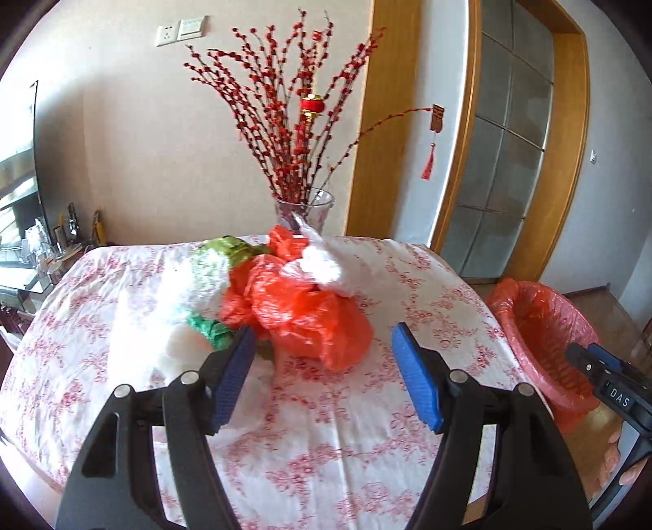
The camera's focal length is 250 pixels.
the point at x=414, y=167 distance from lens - 767 mm.
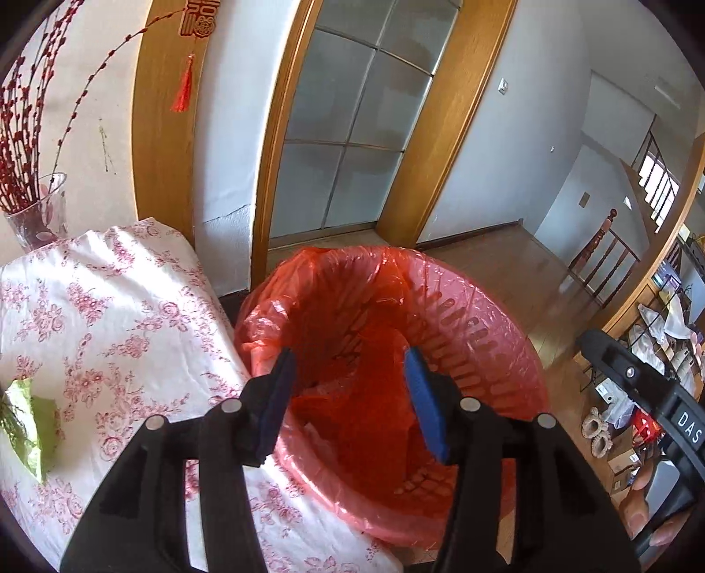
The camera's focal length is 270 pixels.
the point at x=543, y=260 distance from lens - 2776 mm.
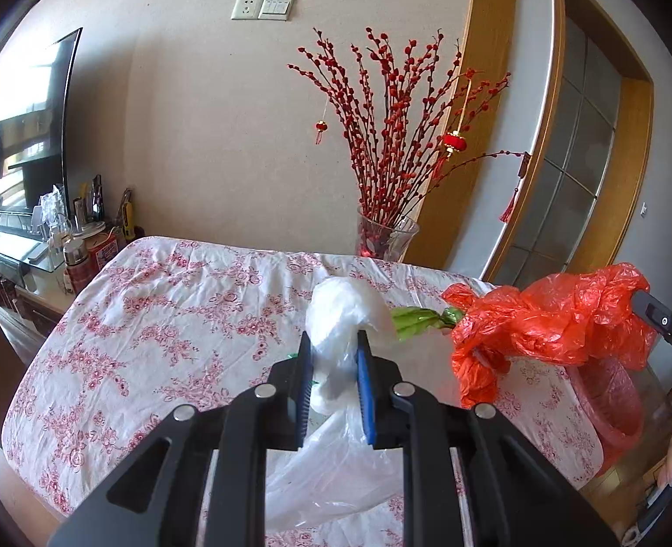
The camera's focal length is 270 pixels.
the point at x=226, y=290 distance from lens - 292 mm.
